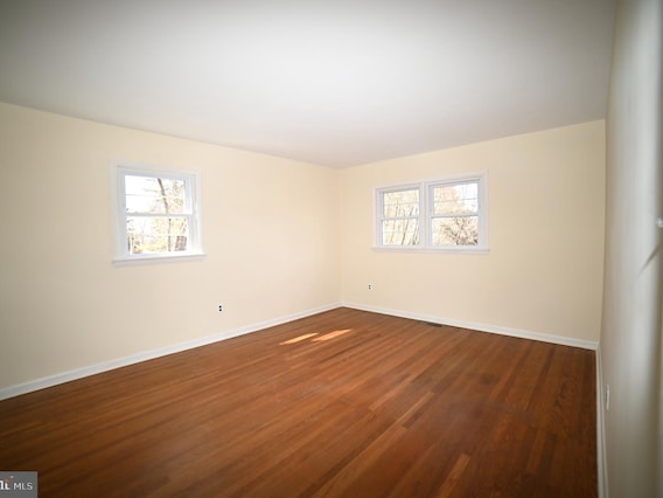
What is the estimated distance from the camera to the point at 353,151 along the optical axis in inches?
181

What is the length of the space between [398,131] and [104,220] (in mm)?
3386

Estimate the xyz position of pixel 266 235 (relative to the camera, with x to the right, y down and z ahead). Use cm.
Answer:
(-98, -20, 471)

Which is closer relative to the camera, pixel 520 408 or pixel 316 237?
pixel 520 408

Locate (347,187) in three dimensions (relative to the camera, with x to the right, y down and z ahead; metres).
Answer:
(0.30, -1.16, 5.86)

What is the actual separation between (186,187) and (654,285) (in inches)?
166

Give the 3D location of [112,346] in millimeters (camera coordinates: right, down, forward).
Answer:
(-2336, 1041, 3300)

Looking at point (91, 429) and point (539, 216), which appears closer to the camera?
point (91, 429)

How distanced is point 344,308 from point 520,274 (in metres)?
2.96

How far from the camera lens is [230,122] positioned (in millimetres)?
3268

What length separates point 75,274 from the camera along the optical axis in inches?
121

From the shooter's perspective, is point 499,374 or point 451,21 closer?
point 451,21

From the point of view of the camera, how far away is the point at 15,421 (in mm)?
2354

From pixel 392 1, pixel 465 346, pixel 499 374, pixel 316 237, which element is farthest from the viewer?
pixel 316 237

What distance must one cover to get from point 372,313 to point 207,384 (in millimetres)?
3124

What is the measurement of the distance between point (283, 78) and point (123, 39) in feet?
3.35

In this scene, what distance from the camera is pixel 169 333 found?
3.71m

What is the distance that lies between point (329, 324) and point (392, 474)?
9.96ft

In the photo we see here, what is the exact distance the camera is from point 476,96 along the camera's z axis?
275cm

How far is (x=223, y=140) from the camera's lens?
3939 millimetres

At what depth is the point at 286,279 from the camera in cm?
502

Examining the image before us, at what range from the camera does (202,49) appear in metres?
1.99

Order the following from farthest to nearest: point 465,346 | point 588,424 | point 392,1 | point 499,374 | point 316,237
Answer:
point 316,237
point 465,346
point 499,374
point 588,424
point 392,1
